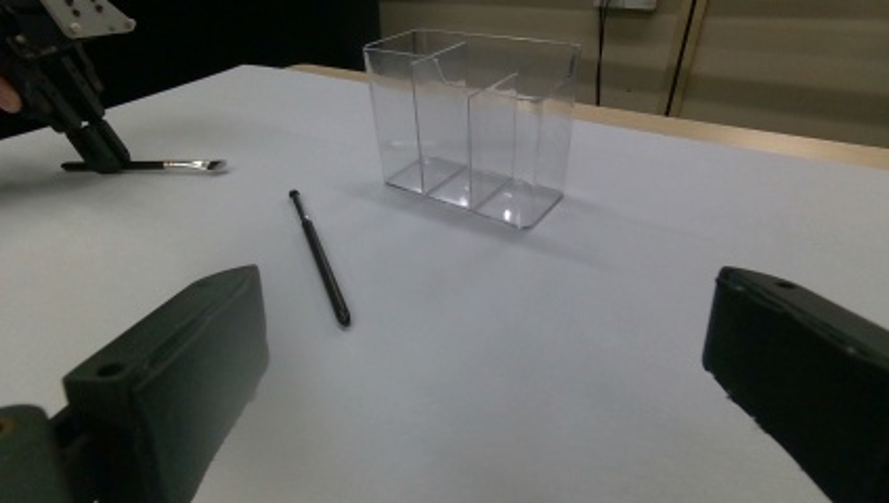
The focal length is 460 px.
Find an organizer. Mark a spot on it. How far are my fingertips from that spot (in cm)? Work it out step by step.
Where the fingertips would meet: at (479, 277), depth ≈ 11.2 cm
Organizer: at (470, 91), depth ≈ 25.9 cm
Ahead = object depth − fingertip depth = 25.9 − 11.2 = 14.7 cm
Right of the fingertips ≈ 0.7 cm
Down from the fingertips ≈ -9.7 cm
Total distance = √(ahead² + right² + down²) = √(14.7² + 0.7² + (-9.7)²) = 17.6 cm
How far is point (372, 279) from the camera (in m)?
0.261
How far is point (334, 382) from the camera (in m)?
0.205
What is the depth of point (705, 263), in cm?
25.7
